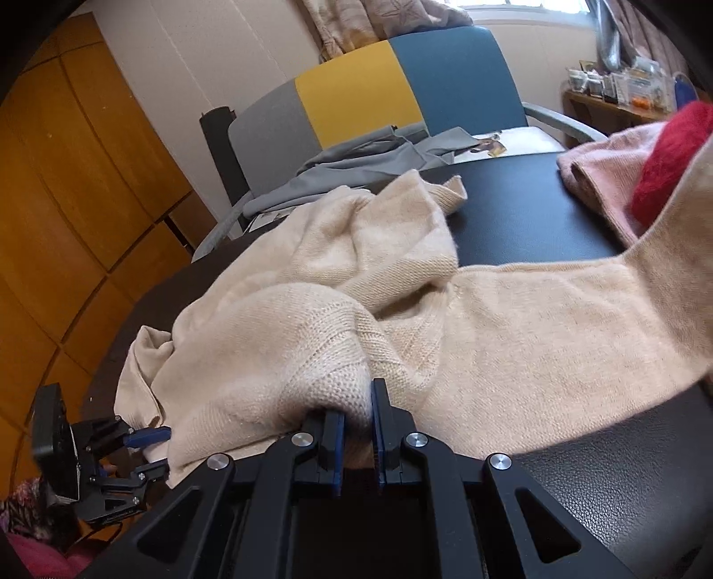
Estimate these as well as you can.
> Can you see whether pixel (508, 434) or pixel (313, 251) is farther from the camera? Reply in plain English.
Between pixel (508, 434) and pixel (313, 251), the object deeper in the scene is pixel (313, 251).
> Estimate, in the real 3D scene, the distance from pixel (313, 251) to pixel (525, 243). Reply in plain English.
distance from pixel (313, 251) to pixel (525, 243) is roughly 8.7 in
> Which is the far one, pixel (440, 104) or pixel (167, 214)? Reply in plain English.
Between pixel (167, 214) and pixel (440, 104), the one that lies farther from the camera is pixel (167, 214).
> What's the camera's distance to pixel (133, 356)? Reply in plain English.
The camera sees pixel (133, 356) at a depth of 10.6 in.
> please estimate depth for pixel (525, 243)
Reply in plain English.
In this image, the depth of pixel (525, 243) is roughly 8.8 in.
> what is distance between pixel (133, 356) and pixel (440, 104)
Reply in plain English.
Pixel (440, 104) lies at a distance from pixel (133, 356) of about 41.0 in.
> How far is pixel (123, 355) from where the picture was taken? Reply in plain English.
In this image, the depth of pixel (123, 355) is roughly 20.0 in.
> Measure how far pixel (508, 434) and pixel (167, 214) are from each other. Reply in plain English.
The direct distance between pixel (508, 434) and pixel (167, 214) works out to 61.9 in.
